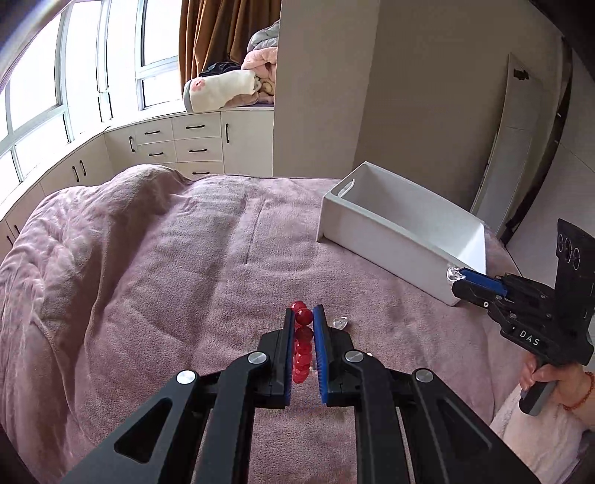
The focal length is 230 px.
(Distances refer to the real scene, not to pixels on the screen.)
line length pixel 136,277 to pixel 183,79: 185.3 cm
line length pixel 345,221 to pixel 438,254: 15.8 cm
pixel 386,229 z-depth: 32.1 cm
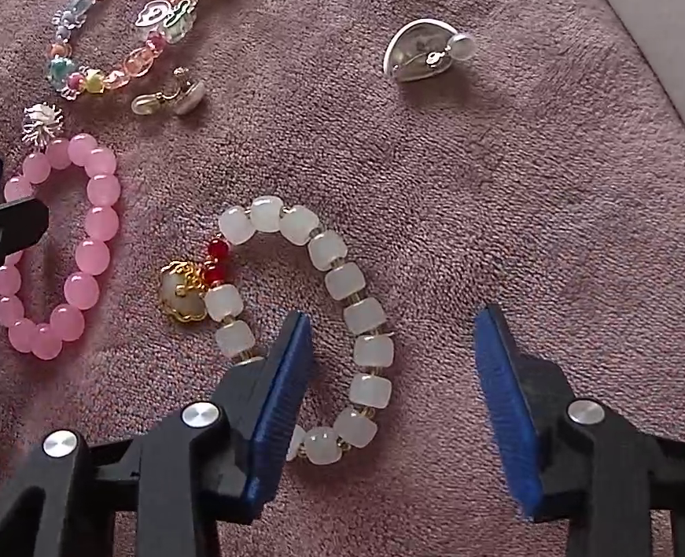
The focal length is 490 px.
line length pixel 163,243 to pixel 524,121: 11.6 cm
line length pixel 513,392 to pixel 670,278: 7.2 cm
pixel 288,359 z-depth: 10.3 cm
